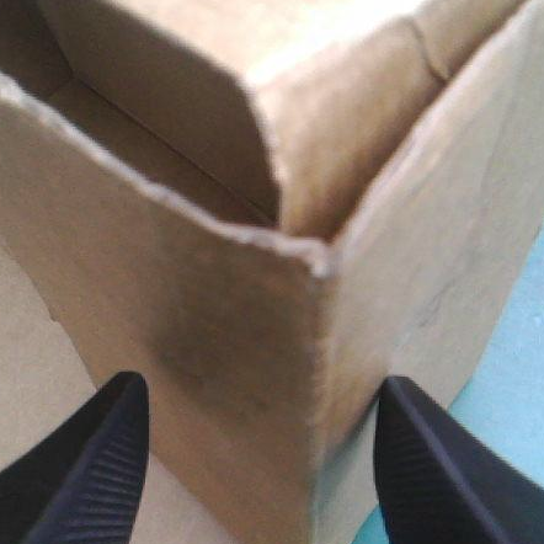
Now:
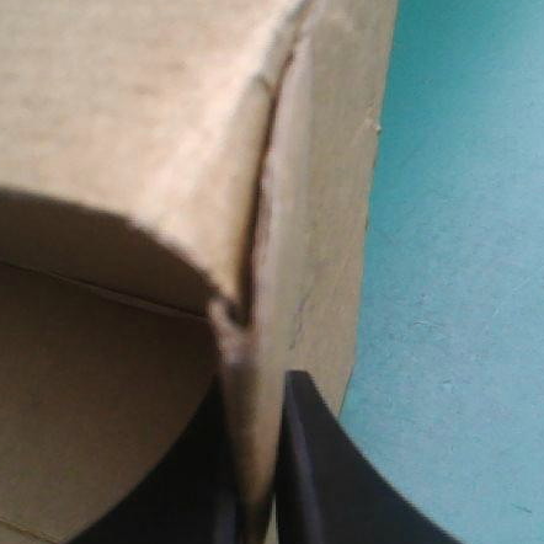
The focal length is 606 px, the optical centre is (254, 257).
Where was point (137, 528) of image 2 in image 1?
on the gripper
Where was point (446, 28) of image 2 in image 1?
out of view
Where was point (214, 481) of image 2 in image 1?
on the gripper
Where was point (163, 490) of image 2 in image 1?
on the gripper
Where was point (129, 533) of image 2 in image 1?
on the gripper
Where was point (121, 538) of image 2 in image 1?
on the gripper
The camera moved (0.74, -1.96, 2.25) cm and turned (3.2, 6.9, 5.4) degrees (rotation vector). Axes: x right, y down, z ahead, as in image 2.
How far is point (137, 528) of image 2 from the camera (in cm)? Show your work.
Match in image 1: it moves with the camera, so can't triangulate
Depth ≈ 6.9 cm
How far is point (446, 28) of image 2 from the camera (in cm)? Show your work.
Match in image 1: out of view, so can't triangulate
Depth ≈ 33.6 cm
